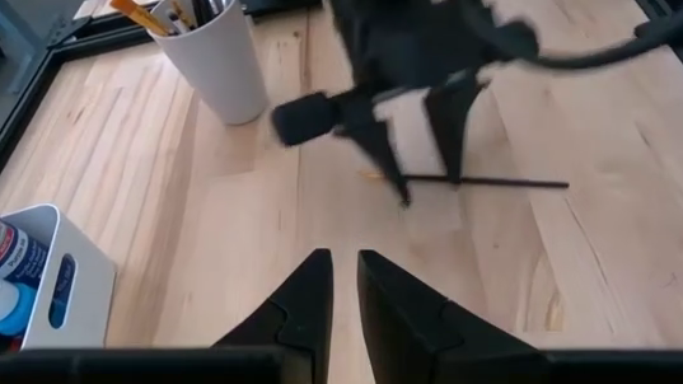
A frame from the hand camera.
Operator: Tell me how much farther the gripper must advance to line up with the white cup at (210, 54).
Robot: 29.2 centimetres ahead.
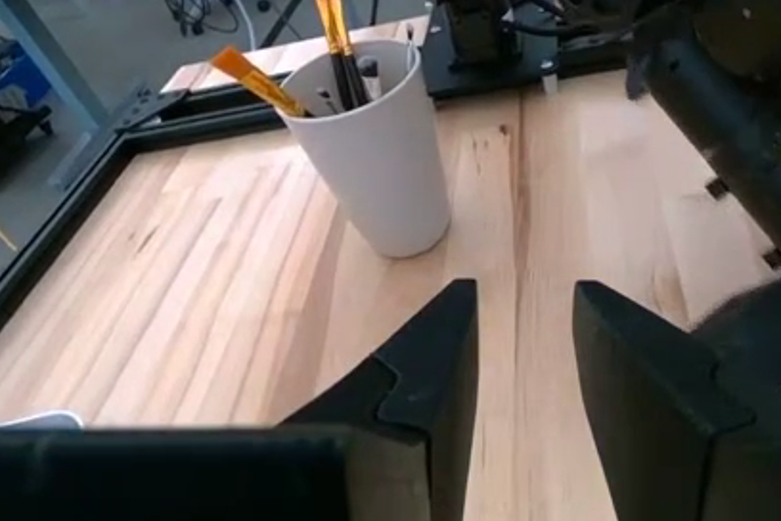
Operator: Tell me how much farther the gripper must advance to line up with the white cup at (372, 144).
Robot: 23.2 centimetres ahead.
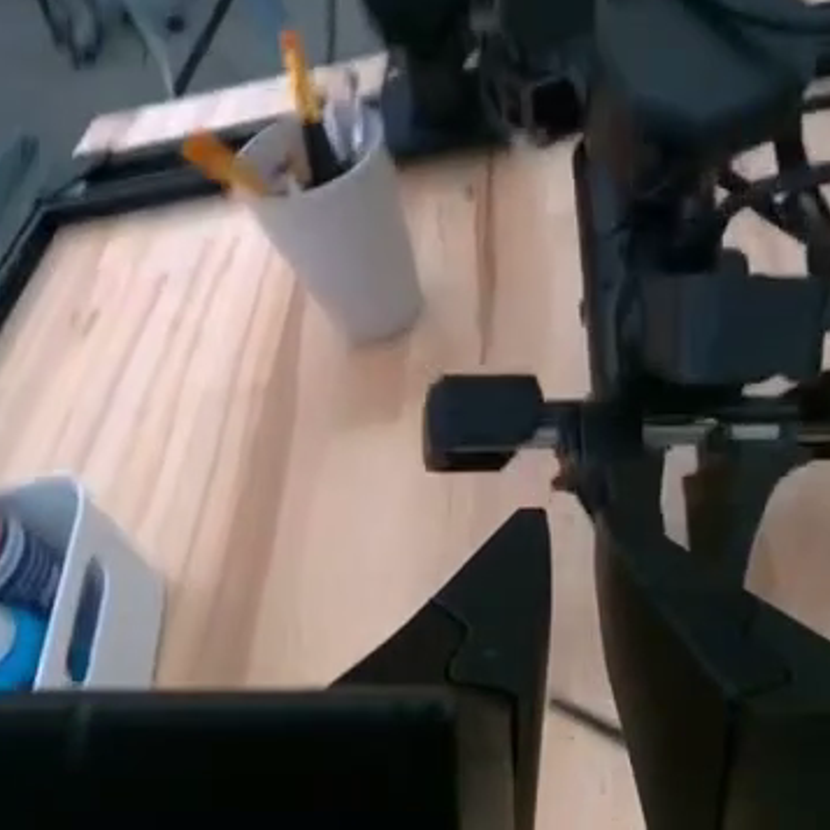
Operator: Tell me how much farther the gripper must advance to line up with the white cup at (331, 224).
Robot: 32.5 centimetres ahead.
